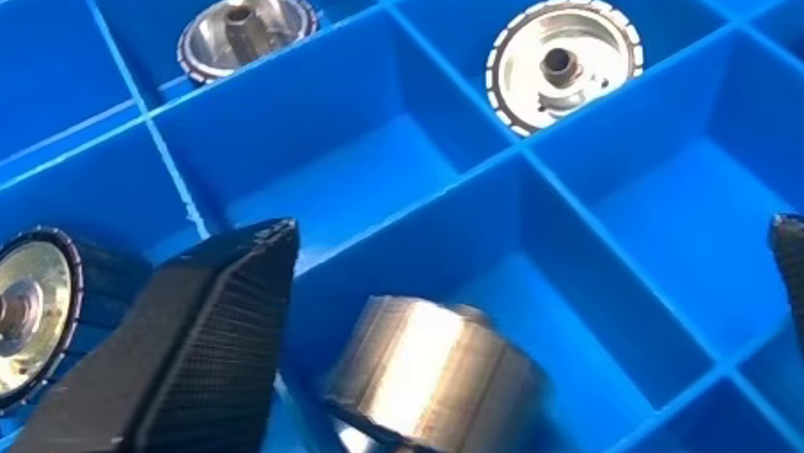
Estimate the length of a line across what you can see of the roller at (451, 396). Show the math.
Actual size ≈ 3.5 cm
Endpoints: (340, 356), (530, 425)
Apparent size = sqrt((530 - 340)^2 + (425 - 356)^2) = 202 px
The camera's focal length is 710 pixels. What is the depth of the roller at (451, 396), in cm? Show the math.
Depth = focal length * actual size / apparent size = 710 * 3.5 / 202 = 12.3 cm
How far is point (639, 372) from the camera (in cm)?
13.3
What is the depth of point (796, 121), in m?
0.149
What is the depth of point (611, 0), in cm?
18.1
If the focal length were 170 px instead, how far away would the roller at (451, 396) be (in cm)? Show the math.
Depth = focal length * actual size / apparent size = 170 * 3.5 / 202 = 2.9 cm
